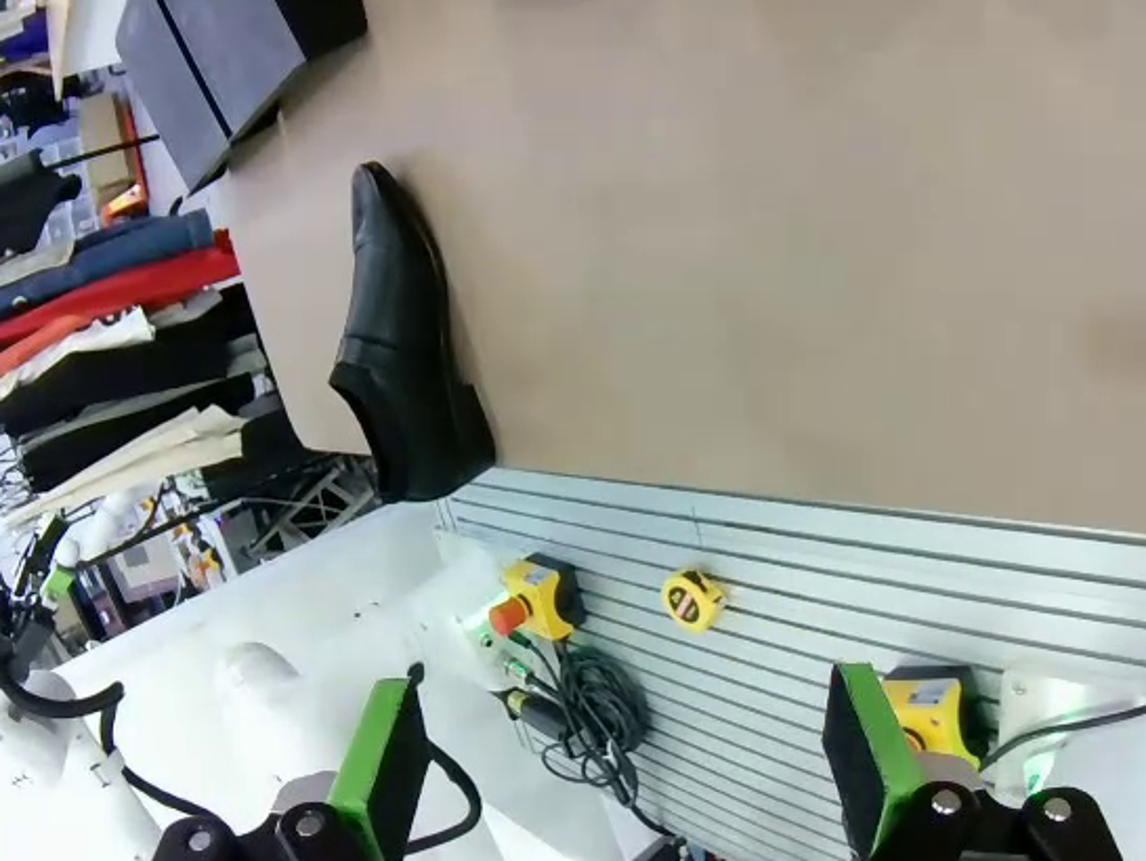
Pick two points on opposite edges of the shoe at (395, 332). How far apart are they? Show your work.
Physical size ≈ 8.8 cm
Edge pixels: (341, 348), (449, 318)
Size in pixels = √((449 − 341)² + (348 − 318)²) = 112 px
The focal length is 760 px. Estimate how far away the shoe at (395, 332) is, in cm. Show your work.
Depth = focal length × physical size ÷ size in pixels = 760 × 8.8 ÷ 112 = 59.7 cm
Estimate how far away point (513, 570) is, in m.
0.901
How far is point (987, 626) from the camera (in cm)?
50.0
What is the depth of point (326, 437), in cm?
91.6
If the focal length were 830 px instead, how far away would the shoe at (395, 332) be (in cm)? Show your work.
Depth = focal length × physical size ÷ size in pixels = 830 × 8.8 ÷ 112 = 65.2 cm
